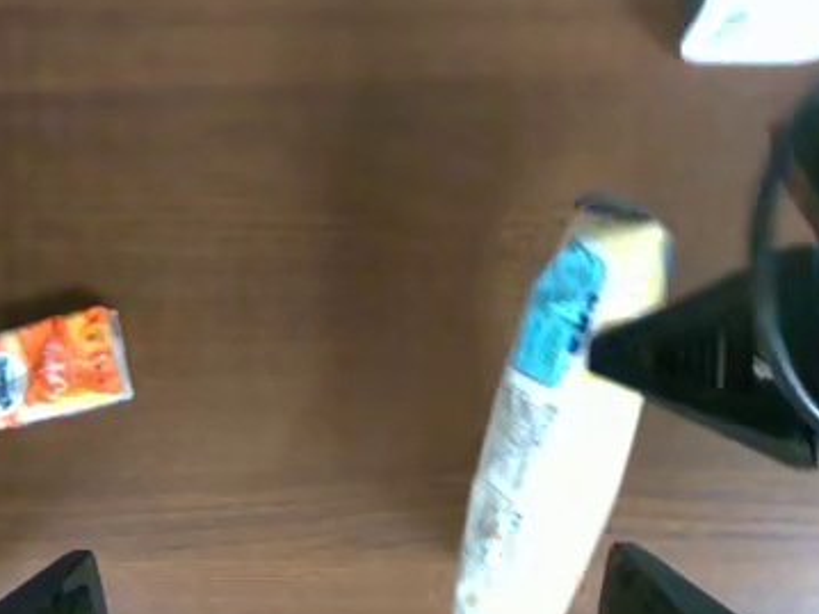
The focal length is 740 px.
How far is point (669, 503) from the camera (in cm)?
41.9
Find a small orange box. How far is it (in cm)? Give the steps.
Position in the image: (53, 361)
Edge pixels: (42, 320), (65, 413)
Size in the image = √((65 - 42)² + (413 - 320)²) = 96 px
Real size ≈ 5.4 cm
Distance from the camera = focal length × real size / size in the image = 740 × 5.4 / 96 = 41.6 cm
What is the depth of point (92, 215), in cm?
43.9
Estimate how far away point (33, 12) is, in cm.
45.0
